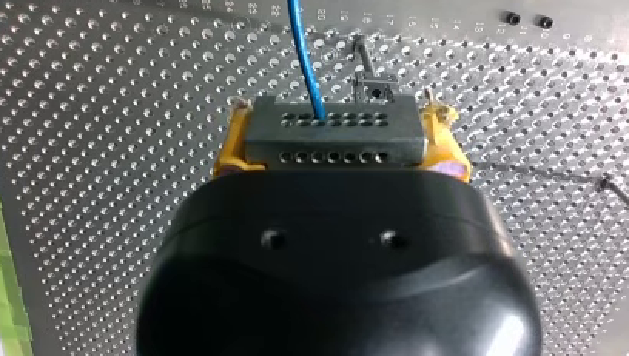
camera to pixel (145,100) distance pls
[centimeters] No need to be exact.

45 cm

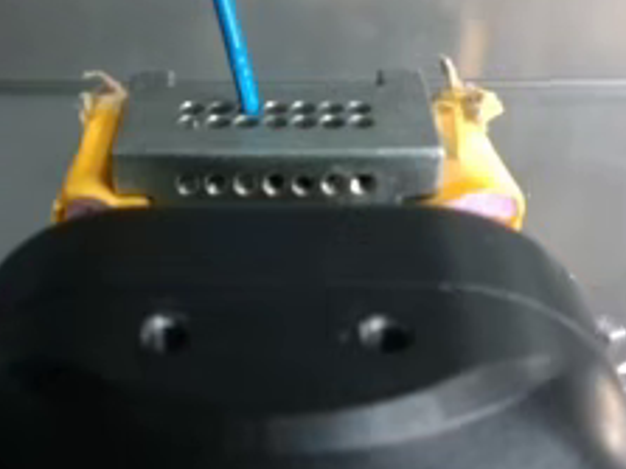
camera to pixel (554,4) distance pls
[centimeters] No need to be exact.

21 cm

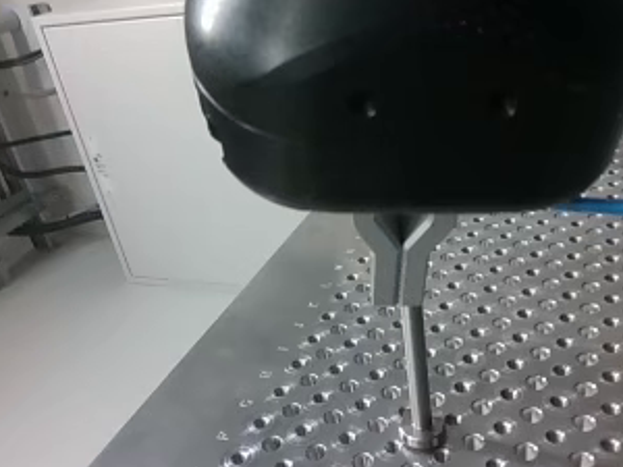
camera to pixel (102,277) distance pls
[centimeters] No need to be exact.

187 cm

